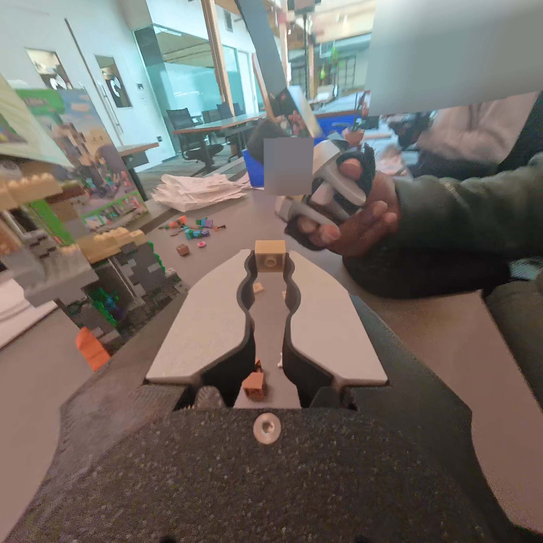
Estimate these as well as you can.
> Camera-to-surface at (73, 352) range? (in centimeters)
The camera is 25.4 cm from the surface at (73, 352).
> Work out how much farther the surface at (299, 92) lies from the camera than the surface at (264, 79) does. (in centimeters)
Close to 15.6 cm.
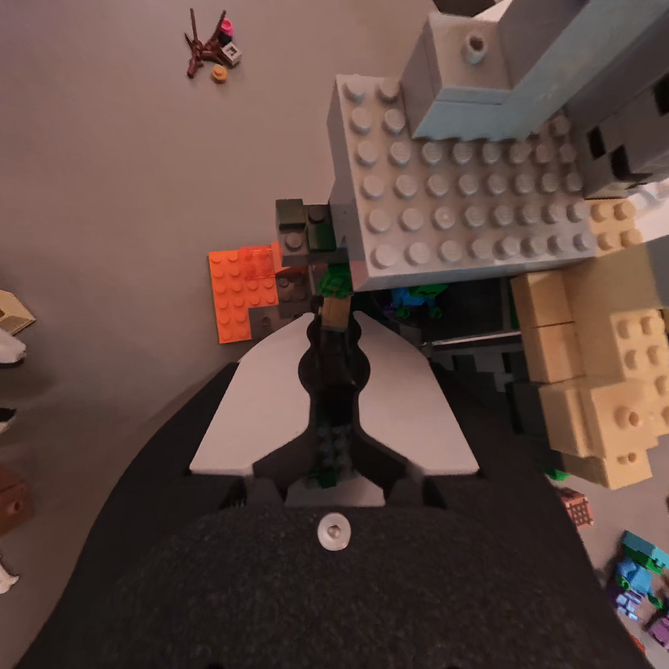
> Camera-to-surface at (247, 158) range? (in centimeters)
The camera is 15.8 cm from the surface at (247, 158).
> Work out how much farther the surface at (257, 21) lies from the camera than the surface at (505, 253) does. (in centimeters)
Close to 10.1 cm.
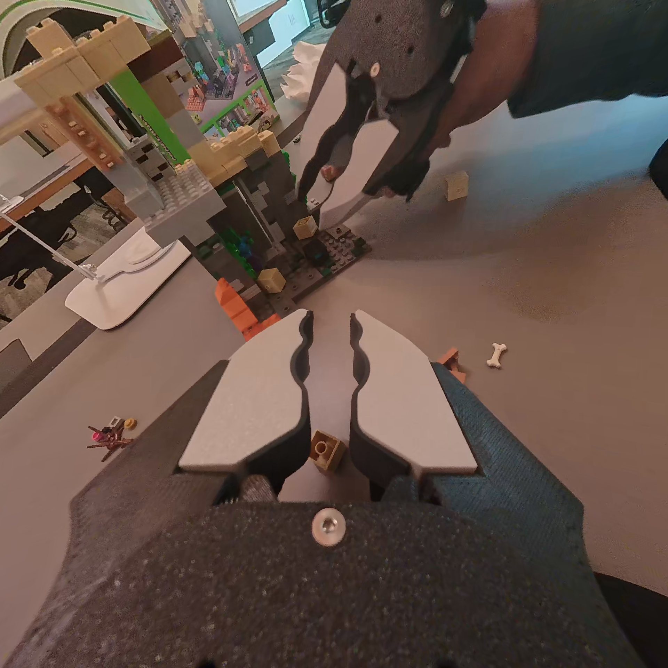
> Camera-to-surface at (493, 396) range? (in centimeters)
The camera is 14.7 cm from the surface at (493, 396).
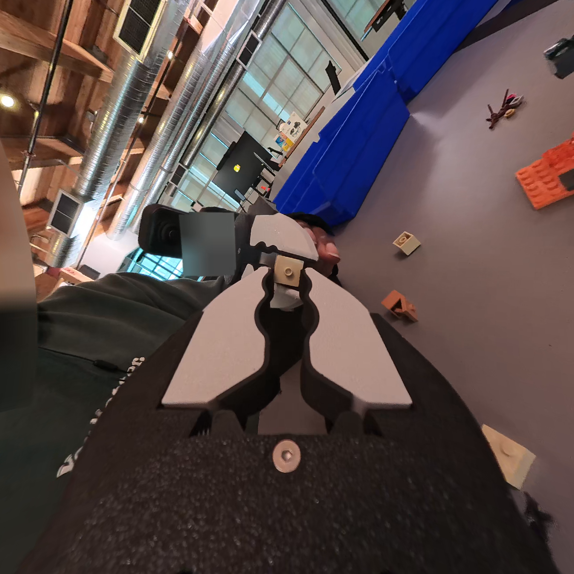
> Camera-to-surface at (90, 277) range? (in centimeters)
The camera is 455.8 cm from the surface at (90, 277).
